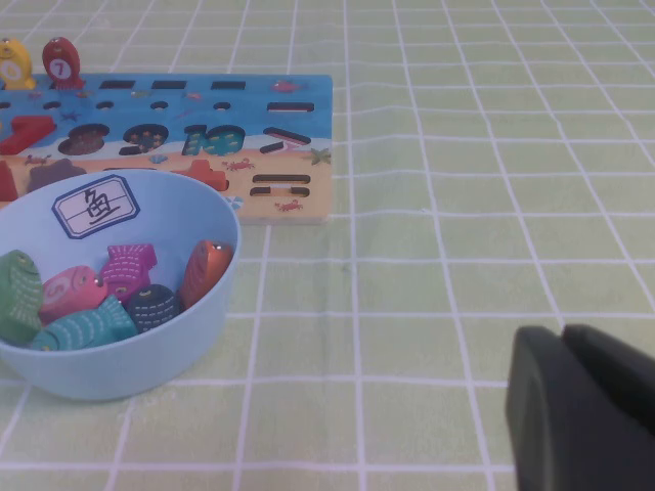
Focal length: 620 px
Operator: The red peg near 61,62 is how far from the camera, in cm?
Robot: It's about 46.1 centimetres away.
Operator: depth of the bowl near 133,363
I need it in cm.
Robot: Close to 23.7 centimetres.
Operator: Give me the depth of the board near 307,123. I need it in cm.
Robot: About 42.8 centimetres.
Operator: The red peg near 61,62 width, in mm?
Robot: That'd be about 26 millimetres.
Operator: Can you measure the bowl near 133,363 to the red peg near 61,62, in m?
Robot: My estimate is 0.313 metres.
